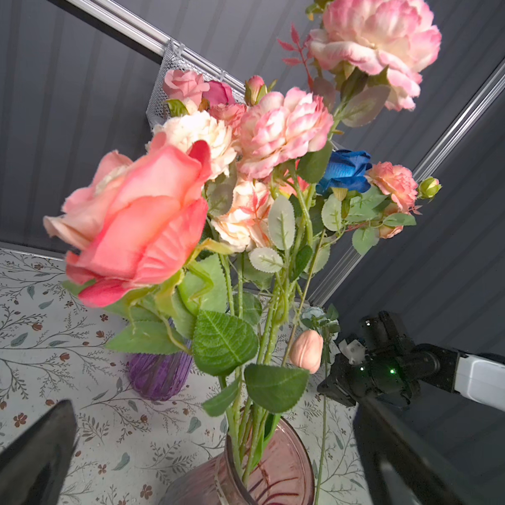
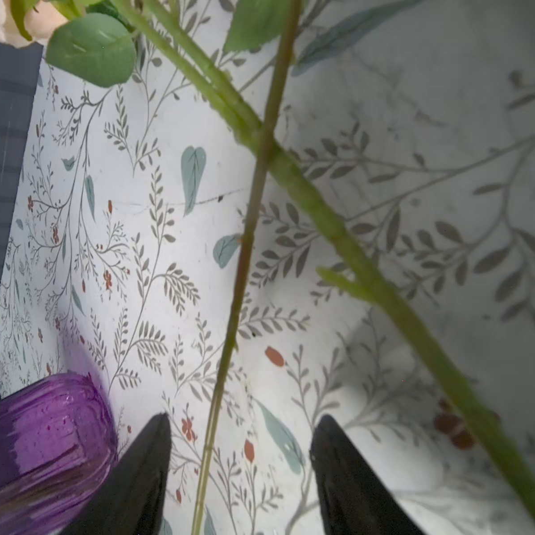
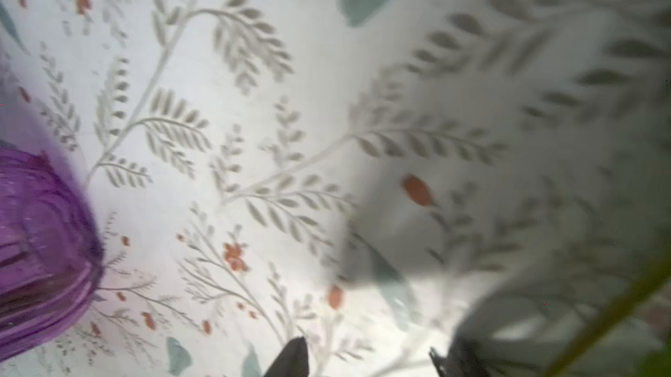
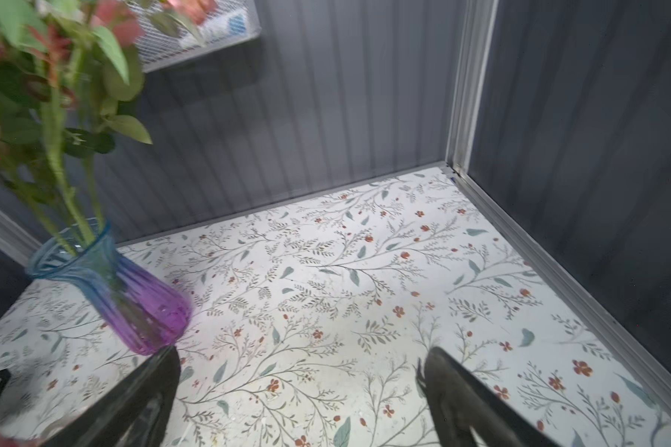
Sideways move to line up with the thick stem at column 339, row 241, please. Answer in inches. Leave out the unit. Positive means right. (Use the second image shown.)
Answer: 1.3
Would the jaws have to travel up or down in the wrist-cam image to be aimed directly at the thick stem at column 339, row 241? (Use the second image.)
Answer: up
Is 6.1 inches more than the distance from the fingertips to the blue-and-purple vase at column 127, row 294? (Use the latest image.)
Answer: no
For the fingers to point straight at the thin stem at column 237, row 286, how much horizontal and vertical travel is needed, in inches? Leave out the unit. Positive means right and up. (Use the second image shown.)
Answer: 0.0, 0.7
